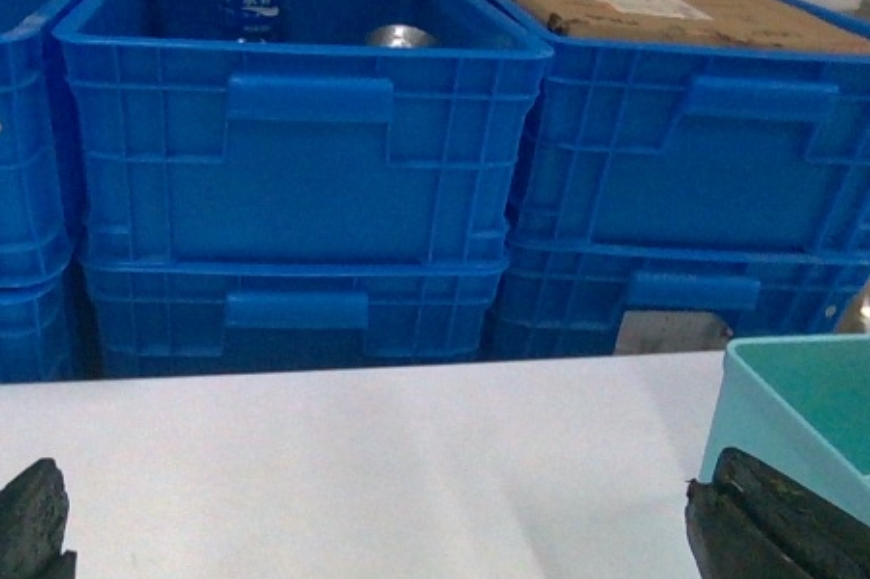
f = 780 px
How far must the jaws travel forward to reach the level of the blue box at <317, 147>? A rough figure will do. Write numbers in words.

sixteen inches

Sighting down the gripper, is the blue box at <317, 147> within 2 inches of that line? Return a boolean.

false

